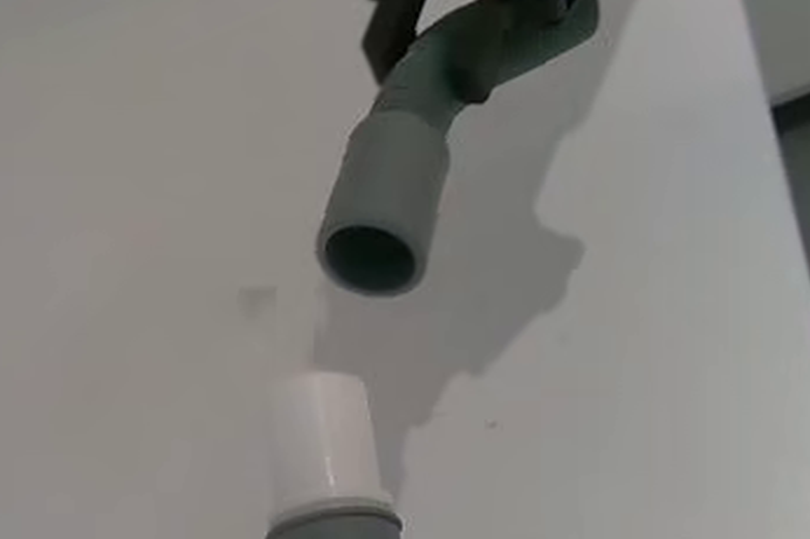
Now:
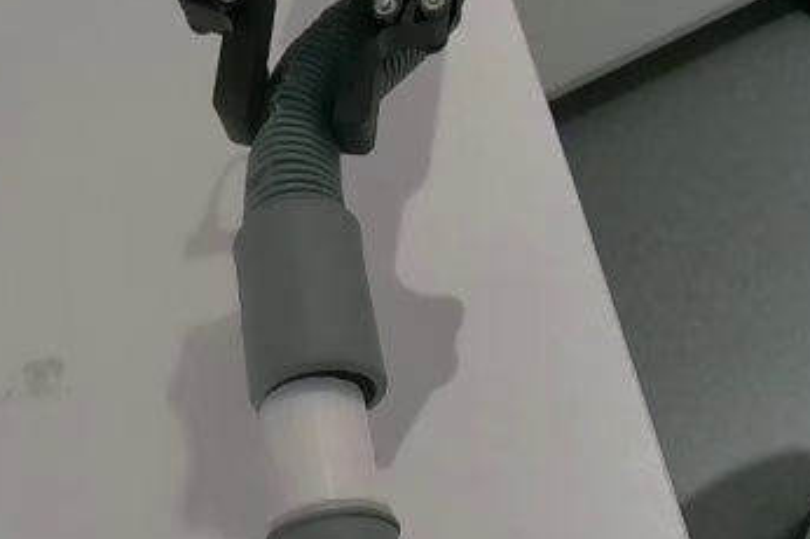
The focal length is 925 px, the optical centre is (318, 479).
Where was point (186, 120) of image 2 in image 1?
hidden
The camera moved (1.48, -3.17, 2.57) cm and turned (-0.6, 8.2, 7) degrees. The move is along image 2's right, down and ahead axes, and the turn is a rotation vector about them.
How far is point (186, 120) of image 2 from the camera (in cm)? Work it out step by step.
Match in image 1: hidden, so can't triangulate
Depth ~ 38.9 cm
